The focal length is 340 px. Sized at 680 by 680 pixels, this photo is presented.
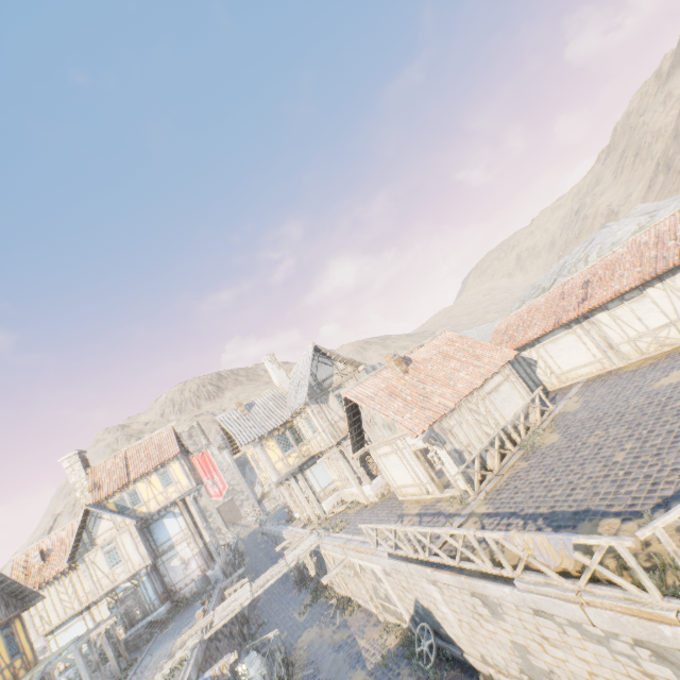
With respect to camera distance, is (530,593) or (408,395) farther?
(408,395)

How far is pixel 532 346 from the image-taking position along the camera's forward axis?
18484 millimetres

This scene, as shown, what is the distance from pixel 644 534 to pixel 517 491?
641 centimetres

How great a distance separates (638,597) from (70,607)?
112 feet

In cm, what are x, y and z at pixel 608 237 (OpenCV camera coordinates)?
(2153, -823, 2728)

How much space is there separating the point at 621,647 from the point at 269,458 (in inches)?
776

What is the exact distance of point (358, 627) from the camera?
15.7 m

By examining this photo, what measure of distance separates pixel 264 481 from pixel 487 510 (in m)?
18.0

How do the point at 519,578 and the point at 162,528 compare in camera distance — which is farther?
the point at 162,528

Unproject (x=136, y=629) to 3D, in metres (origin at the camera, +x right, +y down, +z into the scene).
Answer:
(-14.05, 20.00, 23.48)

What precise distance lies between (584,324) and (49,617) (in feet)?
127

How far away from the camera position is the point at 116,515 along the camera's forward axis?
24969 mm

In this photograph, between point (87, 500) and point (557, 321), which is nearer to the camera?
point (557, 321)

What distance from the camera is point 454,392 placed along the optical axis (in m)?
14.6

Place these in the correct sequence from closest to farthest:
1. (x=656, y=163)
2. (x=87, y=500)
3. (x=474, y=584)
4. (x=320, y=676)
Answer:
(x=474, y=584) < (x=320, y=676) < (x=87, y=500) < (x=656, y=163)

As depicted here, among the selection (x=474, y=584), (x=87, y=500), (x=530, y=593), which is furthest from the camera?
(x=87, y=500)

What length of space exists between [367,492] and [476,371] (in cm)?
996

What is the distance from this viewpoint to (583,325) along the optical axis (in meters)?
16.2

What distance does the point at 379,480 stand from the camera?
66.0 ft

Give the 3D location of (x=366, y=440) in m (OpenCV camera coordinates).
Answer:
(1.35, 5.20, 17.59)

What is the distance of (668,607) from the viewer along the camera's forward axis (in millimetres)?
5004

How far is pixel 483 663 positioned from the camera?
9766mm

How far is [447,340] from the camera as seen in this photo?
18625mm
